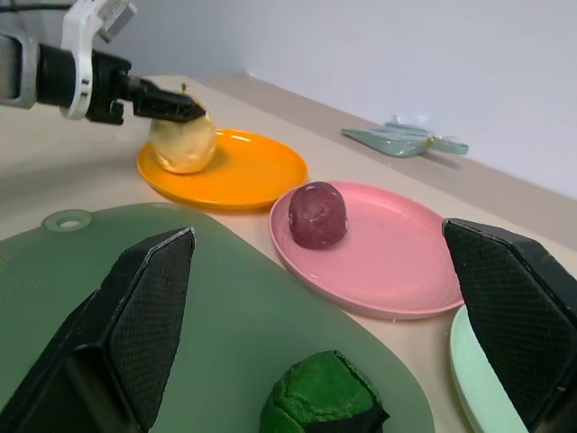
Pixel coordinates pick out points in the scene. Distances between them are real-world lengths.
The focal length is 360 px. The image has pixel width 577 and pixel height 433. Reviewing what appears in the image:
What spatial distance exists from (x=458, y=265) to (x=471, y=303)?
0.035 feet

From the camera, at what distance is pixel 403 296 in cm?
28.5

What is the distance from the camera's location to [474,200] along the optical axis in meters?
0.49

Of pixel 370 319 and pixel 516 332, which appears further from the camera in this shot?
pixel 370 319

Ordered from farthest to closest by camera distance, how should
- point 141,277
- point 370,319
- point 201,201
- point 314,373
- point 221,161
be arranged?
point 221,161 > point 201,201 > point 370,319 > point 314,373 > point 141,277

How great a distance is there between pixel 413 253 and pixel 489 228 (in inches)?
10.64

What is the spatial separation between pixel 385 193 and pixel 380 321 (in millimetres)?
182

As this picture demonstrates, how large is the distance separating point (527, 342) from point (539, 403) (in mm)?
11

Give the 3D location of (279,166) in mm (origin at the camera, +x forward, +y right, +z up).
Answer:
(459, -6, 64)

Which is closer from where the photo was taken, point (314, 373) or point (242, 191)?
point (314, 373)

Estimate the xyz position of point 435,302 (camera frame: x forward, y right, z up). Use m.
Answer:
(0.277, 0.118, -0.068)

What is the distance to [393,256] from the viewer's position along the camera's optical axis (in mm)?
335

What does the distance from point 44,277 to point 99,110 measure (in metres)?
0.16

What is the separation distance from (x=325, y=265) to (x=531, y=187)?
45.5 centimetres

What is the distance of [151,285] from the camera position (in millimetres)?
71

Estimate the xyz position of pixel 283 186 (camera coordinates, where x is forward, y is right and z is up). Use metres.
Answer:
(0.418, -0.001, 0.035)

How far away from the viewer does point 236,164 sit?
459 millimetres

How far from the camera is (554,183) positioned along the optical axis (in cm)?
57.2

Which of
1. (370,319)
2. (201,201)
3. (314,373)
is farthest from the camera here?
(201,201)

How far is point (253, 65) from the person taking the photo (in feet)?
2.86

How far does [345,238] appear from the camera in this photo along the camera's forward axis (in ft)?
1.15

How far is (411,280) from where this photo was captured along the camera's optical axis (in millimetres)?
304

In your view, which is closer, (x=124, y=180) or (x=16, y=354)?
(x=16, y=354)
